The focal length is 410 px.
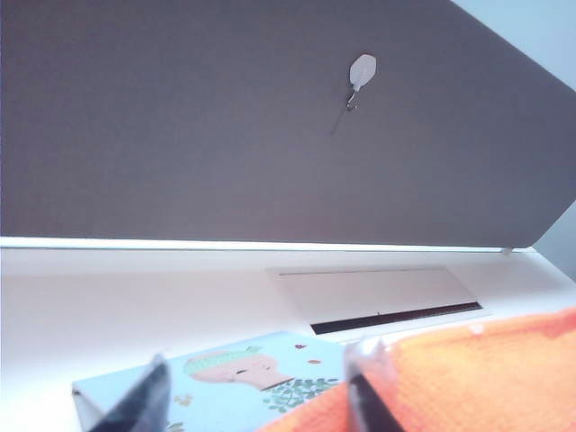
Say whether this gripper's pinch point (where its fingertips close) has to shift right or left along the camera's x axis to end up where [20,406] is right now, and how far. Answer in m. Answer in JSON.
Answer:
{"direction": "left", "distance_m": 0.169}

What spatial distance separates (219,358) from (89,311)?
0.384 ft

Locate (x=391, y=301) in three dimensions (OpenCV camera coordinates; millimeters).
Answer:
(133, 116, 564)

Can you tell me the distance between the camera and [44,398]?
27.5 cm

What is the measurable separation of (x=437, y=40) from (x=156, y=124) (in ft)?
0.96

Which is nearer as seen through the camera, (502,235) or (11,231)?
(11,231)

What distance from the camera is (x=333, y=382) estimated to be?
10.77 inches

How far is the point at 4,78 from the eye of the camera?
265 millimetres

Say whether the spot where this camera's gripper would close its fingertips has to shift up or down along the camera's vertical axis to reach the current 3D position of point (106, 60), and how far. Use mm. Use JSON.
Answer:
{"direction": "up", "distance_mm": 147}

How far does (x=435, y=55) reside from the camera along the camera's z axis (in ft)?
1.41

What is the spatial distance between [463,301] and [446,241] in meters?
0.13

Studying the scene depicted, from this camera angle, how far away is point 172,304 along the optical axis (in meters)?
0.39

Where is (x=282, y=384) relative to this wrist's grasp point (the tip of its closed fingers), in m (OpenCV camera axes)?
(0.000, 0.073, 0.177)

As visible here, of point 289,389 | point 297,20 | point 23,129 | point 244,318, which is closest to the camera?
point 289,389

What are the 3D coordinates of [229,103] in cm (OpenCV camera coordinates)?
(-5.8, -9.9, 35.5)

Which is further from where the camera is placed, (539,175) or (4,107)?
(539,175)

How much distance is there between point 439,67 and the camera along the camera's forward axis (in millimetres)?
445

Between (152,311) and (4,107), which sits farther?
(152,311)

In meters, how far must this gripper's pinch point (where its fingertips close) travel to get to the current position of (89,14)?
0.27

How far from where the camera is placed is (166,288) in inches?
15.86

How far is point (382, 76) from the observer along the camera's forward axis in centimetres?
41.6

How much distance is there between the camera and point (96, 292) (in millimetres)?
365

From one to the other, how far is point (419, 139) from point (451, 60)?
98mm

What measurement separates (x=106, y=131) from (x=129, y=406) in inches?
11.27

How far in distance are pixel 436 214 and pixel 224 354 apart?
446mm

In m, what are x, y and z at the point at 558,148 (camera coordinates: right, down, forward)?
(0.452, -0.119, 0.707)

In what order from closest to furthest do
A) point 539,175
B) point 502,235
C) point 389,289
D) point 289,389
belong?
point 289,389 < point 389,289 < point 539,175 < point 502,235
